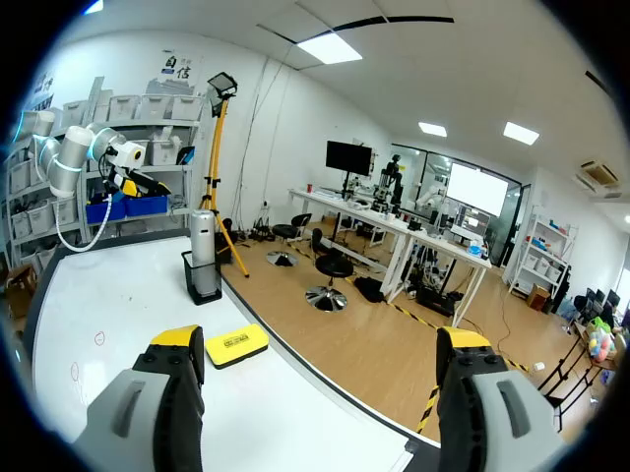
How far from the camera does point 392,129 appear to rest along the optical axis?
4.723 meters

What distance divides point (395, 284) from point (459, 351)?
204.5cm

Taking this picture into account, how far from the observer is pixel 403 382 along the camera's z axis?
3.404 feet

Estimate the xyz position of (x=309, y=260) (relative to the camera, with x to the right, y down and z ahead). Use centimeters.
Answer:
(-13.0, 23.5, 252.1)

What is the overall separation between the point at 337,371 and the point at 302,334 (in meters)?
0.375

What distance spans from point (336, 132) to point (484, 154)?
3794mm

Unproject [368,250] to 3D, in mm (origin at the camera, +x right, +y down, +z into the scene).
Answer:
(780, 153, 3288)

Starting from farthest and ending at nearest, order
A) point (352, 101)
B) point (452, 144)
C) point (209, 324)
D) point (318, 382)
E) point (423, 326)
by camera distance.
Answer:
point (452, 144) → point (352, 101) → point (423, 326) → point (209, 324) → point (318, 382)

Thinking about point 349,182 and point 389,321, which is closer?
point 389,321

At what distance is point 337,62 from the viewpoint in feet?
6.734

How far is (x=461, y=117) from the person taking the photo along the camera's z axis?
100.94 inches

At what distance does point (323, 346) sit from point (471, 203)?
180.3 cm

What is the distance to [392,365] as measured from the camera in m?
1.178

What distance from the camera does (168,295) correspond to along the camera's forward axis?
14.77 inches

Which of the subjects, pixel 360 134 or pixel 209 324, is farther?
pixel 360 134

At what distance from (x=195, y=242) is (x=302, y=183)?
3180 mm

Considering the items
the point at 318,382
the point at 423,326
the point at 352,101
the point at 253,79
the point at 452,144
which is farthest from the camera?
the point at 452,144

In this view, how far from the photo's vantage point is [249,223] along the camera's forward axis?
9.367ft

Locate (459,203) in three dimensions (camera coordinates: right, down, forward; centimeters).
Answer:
(135.0, -36.7, 166.9)

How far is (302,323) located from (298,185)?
8.012 ft

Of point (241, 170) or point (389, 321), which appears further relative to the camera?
point (241, 170)

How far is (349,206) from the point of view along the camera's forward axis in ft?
7.129

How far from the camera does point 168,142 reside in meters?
1.279
